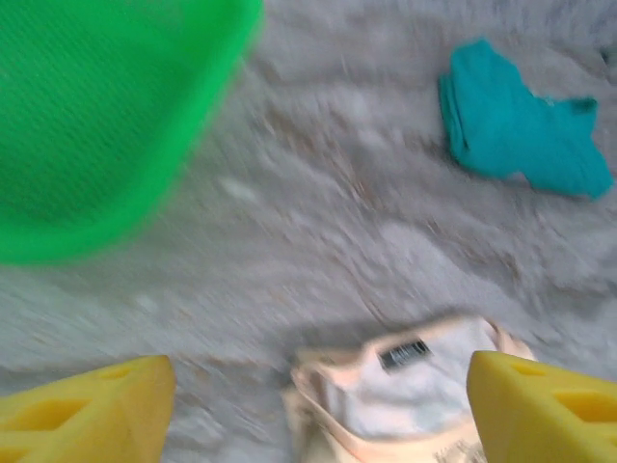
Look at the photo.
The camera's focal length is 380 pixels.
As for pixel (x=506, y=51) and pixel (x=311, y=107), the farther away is pixel (x=506, y=51).
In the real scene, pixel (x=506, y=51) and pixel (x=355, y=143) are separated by 339 millimetres, point to point.
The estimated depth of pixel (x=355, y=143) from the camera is 381 millimetres.
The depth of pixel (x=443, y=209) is 392 millimetres.
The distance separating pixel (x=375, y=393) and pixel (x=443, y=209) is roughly 209 millimetres.
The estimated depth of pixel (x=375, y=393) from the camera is 261 millimetres.
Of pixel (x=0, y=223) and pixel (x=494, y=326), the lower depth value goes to pixel (x=0, y=223).
